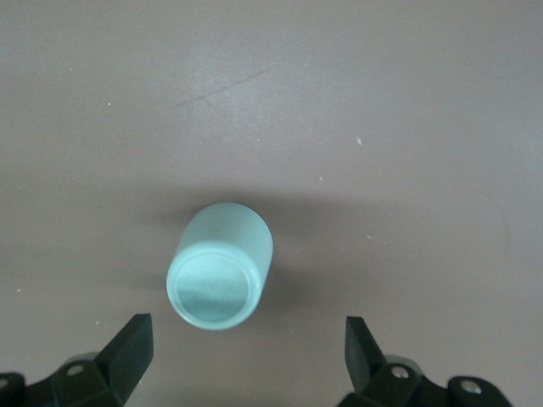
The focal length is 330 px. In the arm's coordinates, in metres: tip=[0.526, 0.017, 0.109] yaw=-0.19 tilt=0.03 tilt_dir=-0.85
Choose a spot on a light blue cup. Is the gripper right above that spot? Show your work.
Light blue cup: at (217, 273)
Where the gripper would land: (253, 299)
Gap right in the image ≈ -0.021 m
Gap up in the image ≈ 0.017 m
Image right, in the arm's axes = (cos(yaw), sin(yaw)) = (cos(-0.19), sin(-0.19)) = (0.982, -0.189)
Image up, in the arm's axes = (-sin(yaw), cos(yaw)) = (0.189, 0.982)
Move = gap right · image right + gap up · image up = -0.021 · (0.982, -0.189) + 0.017 · (0.189, 0.982) = (-0.017, 0.021) m
Goal = tip + move = (0.526, 0.017) + (-0.017, 0.021) = (0.509, 0.038) m
Length of the move = √((-0.017)² + 0.021²) = 0.027 m
Lined up (within 0.02 m)? 0.027 ≥ 0.02, so no
